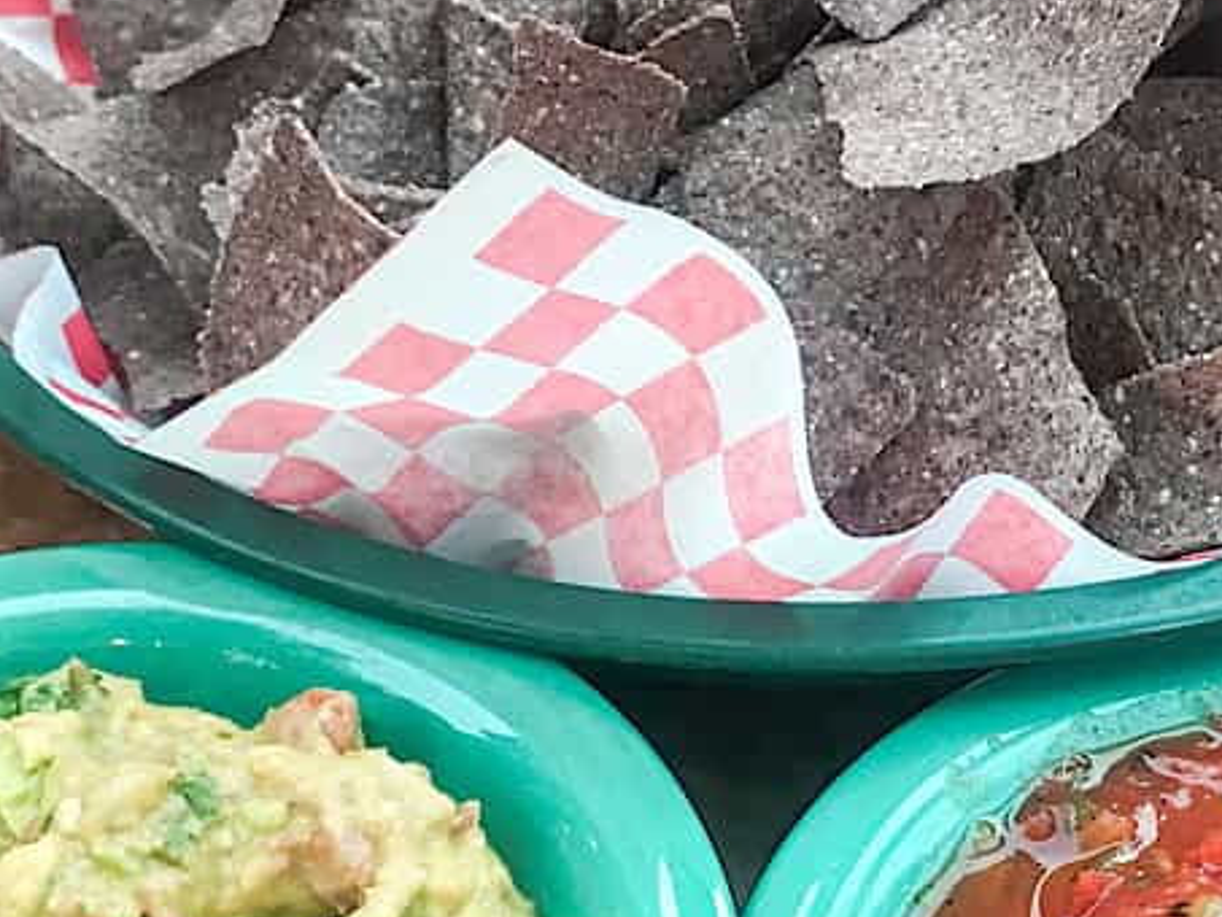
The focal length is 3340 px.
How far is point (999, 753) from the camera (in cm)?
38.3
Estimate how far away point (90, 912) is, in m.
0.343
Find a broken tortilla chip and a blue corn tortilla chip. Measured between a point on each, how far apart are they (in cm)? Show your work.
Broken tortilla chip: pixel (1012, 57), depth ~ 41.1 cm
Blue corn tortilla chip: pixel (824, 265), depth ~ 41.0 cm
Gap in the image plane ~ 3.5 cm
Depth gap = 41.1 - 41.0 = 0.1 cm
Total distance = sqrt(gap in the image plane**2 + depth gap**2) = sqrt(3.5**2 + 0.1**2) = 3.5 cm
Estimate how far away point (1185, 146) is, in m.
0.427
